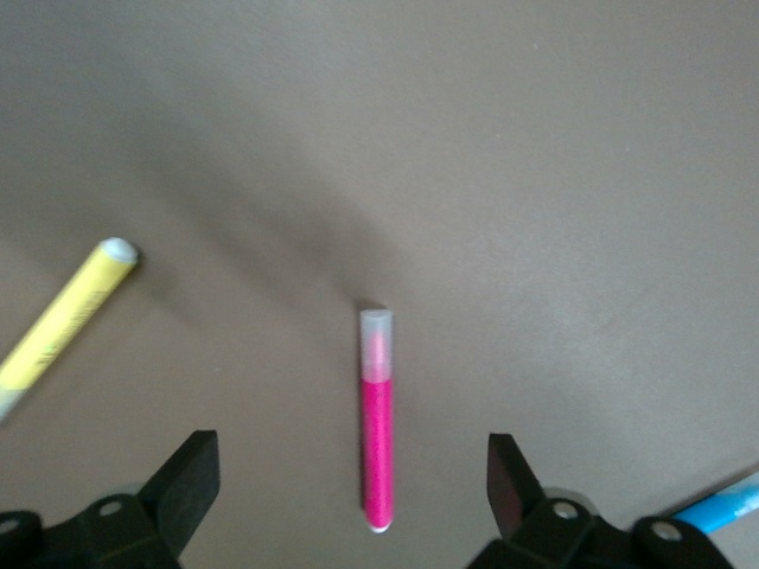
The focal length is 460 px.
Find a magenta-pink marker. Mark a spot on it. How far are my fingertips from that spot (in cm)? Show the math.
Where the fingertips would meet: at (354, 463), depth ≈ 16.4 cm
Magenta-pink marker: at (378, 434), depth ≈ 24.5 cm
Forward = object depth − fingertip depth = 24.5 − 16.4 = 8.1 cm
Right of the fingertips ≈ 0.8 cm
Down from the fingertips ≈ 1.5 cm
Distance = √(forward² + right² + down²) = √(8.1² + 0.8² + 1.5²) = 8.3 cm
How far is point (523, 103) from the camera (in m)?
0.20
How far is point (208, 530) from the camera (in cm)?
26.4
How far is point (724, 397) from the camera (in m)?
0.25
